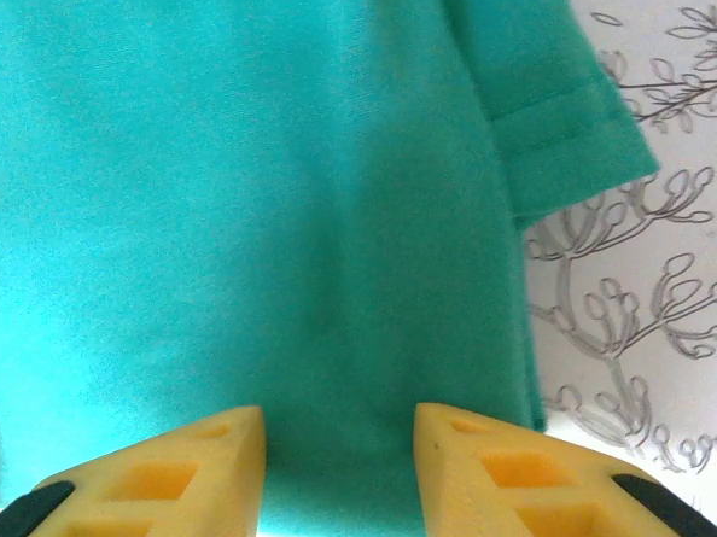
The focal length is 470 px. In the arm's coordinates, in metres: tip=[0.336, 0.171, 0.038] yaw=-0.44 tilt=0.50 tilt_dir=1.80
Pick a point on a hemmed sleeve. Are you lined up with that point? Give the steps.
Hemmed sleeve: at (560, 127)
Where the gripper would land: (351, 412)
Gap right in the image ≈ 0.042 m
Gap up in the image ≈ 0.059 m
Image right, in the arm's axes = (cos(yaw), sin(yaw)) = (cos(-0.44), sin(-0.44)) = (0.905, -0.426)
Image up, in the arm's axes = (-sin(yaw), cos(yaw)) = (0.426, 0.905)
Move = gap right * image right + gap up * image up = 0.042 * (0.905, -0.426) + 0.059 * (0.426, 0.905) = (0.063, 0.036) m
New position = tip + move = (0.336, 0.171) + (0.063, 0.036) = (0.399, 0.207) m
Length of the move = sqrt(0.063^2 + 0.036^2) = 0.073 m
Lined up (within 0.02 m)? 0.073 >= 0.02, so no
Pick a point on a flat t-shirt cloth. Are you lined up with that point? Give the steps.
Flat t-shirt cloth: at (222, 175)
Where the gripper would land: (351, 412)
Gap right in the image ≈ -0.028 m
Gap up in the image ≈ 0.051 m
Image right, in the arm's axes = (cos(yaw), sin(yaw)) = (cos(-0.44), sin(-0.44)) = (0.905, -0.426)
Image up, in the arm's axes = (-sin(yaw), cos(yaw)) = (0.426, 0.905)
Move = gap right * image right + gap up * image up = -0.028 * (0.905, -0.426) + 0.051 * (0.426, 0.905) = (-0.004, 0.058) m
New position = tip + move = (0.336, 0.171) + (-0.004, 0.058) = (0.332, 0.229) m
Length of the move = sqrt((-0.004)^2 + 0.058^2) = 0.058 m
Lined up (within 0.02 m)? 0.058 >= 0.02, so no
